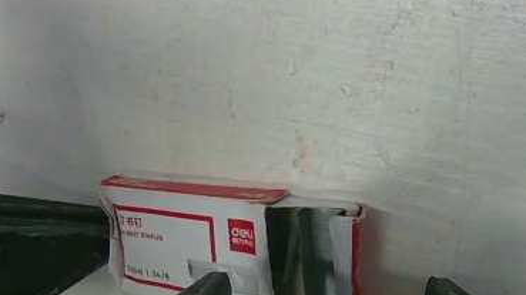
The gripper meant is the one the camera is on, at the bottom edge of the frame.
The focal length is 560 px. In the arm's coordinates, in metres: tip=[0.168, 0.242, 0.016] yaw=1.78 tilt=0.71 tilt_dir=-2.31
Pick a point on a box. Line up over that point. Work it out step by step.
Box: at (285, 247)
Where the gripper would land: (337, 278)
Error right in the image: about -0.016 m
Error up in the image: about 0.006 m
Image right, in the arm's axes = (cos(yaw), sin(yaw)) = (cos(1.78), sin(1.78)) = (-0.208, 0.978)
Image up, in the arm's axes = (-sin(yaw), cos(yaw)) = (-0.978, -0.208)
Move = error right * image right + error up * image up = -0.016 * (-0.208, 0.978) + 0.006 * (-0.978, -0.208) = (-0.003, -0.017) m
Goal = tip + move = (0.168, 0.242) + (-0.003, -0.017) = (0.165, 0.225) m
Distance to move = sqrt((-0.003)^2 + (-0.017)^2) = 0.017 m
Lined up before moving (within 0.02 m)? 0.017 < 0.02, so yes
